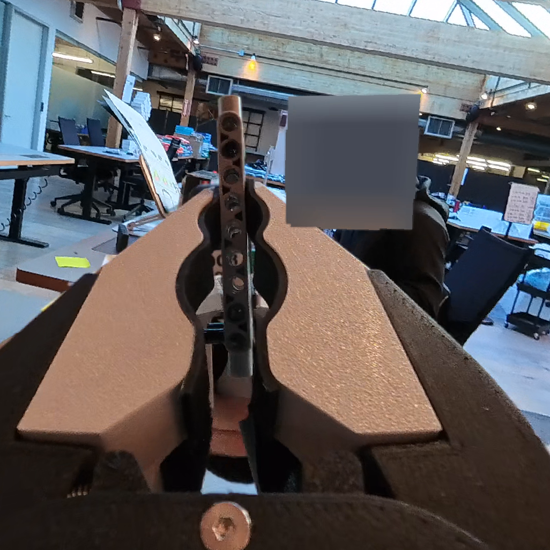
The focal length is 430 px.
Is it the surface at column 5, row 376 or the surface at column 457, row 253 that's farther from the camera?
The surface at column 457, row 253
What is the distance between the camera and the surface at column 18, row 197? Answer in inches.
Roughly 123.4 in
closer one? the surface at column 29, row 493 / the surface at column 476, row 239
The surface at column 29, row 493
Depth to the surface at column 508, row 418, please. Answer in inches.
Roughly 2.8 in
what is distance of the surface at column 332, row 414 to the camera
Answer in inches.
Roughly 2.8 in
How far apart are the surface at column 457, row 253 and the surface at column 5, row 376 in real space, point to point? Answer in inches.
Roughly 180.3 in
